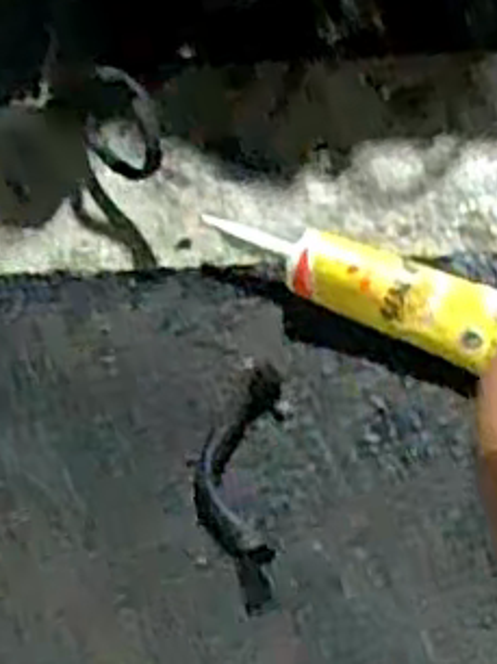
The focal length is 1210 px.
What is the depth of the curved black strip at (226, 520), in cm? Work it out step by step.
Edge pixels: (262, 363), (248, 614)
Real span ≈ 14.8 cm
Span in the image = √((262 - 248)² + (614 - 363)²) = 251 px
Distance from the camera = focal length × real span / span in the image = 1210 × 14.8 / 251 = 71.3 cm
